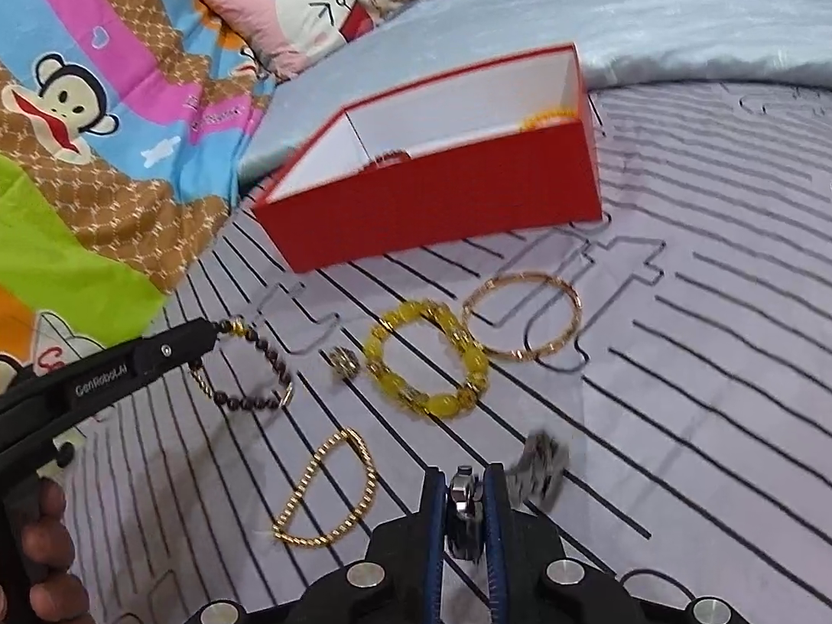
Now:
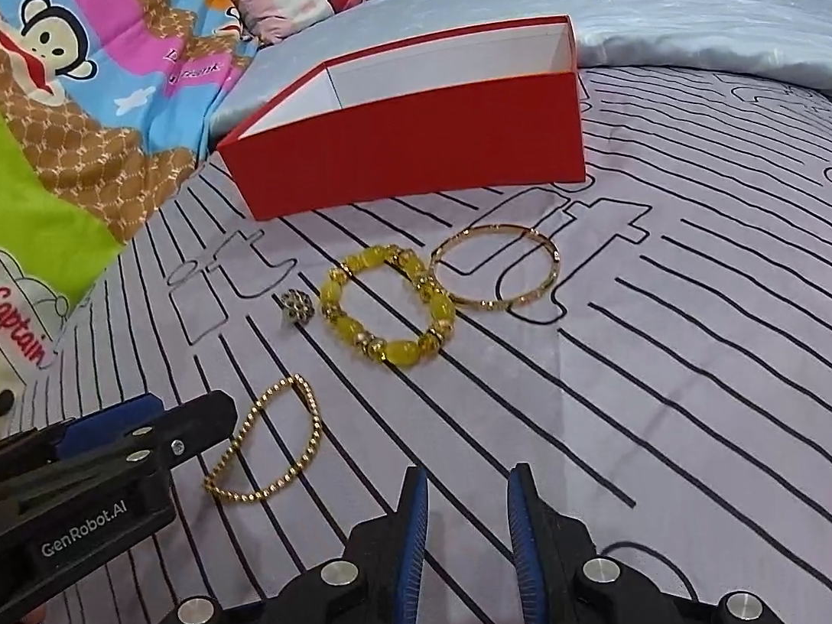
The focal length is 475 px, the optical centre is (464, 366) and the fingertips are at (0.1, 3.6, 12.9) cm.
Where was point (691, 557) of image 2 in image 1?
[700, 581]
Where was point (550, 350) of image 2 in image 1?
[575, 397]
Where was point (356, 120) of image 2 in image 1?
[381, 180]
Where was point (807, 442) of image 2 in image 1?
[809, 470]
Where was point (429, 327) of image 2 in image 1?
[466, 380]
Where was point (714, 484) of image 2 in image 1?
[722, 514]
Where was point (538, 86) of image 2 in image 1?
[549, 136]
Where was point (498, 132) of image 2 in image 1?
[516, 182]
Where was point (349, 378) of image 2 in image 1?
[397, 432]
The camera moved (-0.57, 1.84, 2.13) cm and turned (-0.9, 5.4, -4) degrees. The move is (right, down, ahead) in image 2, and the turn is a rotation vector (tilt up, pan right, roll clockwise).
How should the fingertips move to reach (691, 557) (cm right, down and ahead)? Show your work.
Match in image 1: (700, 581)
Lens distortion: too large to triangulate
Depth by eye ≈ 12.0 cm
Right of the camera ≈ 6.7 cm
Down from the camera ≈ 5.6 cm
Offset = (right, down, depth) - fingertips = (6.7, 5.6, 12.0) - (0.1, 3.6, 12.9) = (6.6, 2.0, -0.9) cm
Would the fingertips close on that exact spot? no
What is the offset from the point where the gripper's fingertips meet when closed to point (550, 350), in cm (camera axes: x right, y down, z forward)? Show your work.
Match in image 1: (575, 397)
Lens distortion: small
Without the rotation = (575, 397) rotated by (0.9, -5.4, 4) degrees = (527, 395)
Shift in y = 395 - 350 = 45 px
Pixels from centre = 395 - 366 = 29 px
Depth = (focal length * move down - pixels from centre * move ahead) / shift = (475 * 1.84 - 29 * 2.13) / 45 = (874 - 61.77) / 45 = 812.23 / 45 = 18.0 cm
Right of the camera = (x - centre x) * depth / focal length = (550 - 464) * 18.0 / 475 = 3.3 cm
Down from the camera = (y - centre y) * depth / focal length = (350 - 366) * 18.0 / 475 = -0.6 cm
Offset = (right, down, depth) - fingertips = (3.3, -0.6, 18.0) - (0.1, 3.6, 12.9) = (3.2, -4.2, 5.1) cm
Would the fingertips close on that exact spot? no
